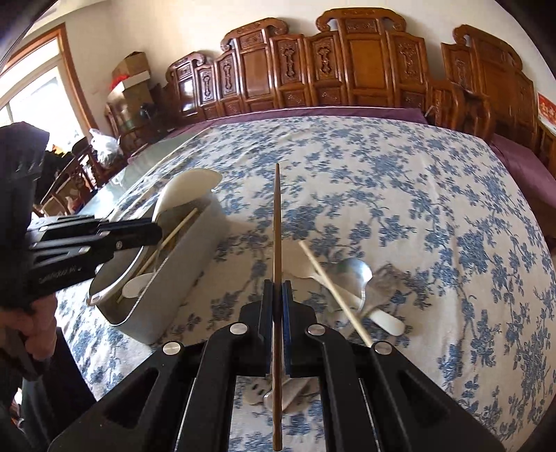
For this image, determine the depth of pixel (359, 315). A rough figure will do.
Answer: Measured from the camera, pixel (359, 315) is 17 cm away.
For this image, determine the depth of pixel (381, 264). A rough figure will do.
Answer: Measured from the camera, pixel (381, 264) is 20 cm away.
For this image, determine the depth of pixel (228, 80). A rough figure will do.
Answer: Measured from the camera, pixel (228, 80) is 122 cm away.
